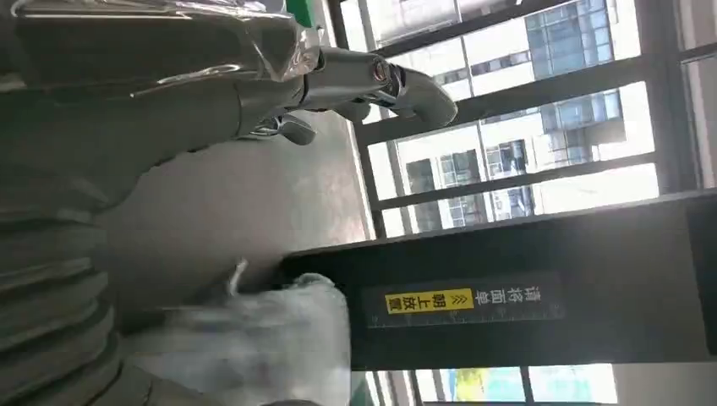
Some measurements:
the spot at pixel <406, 258> camera range: 16 inches
3D dist the spot at pixel <697, 207> to the spot at pixel <629, 303>: 4 inches
the spot at pixel <559, 233> distance from the spot at pixel <665, 153>: 74 inches
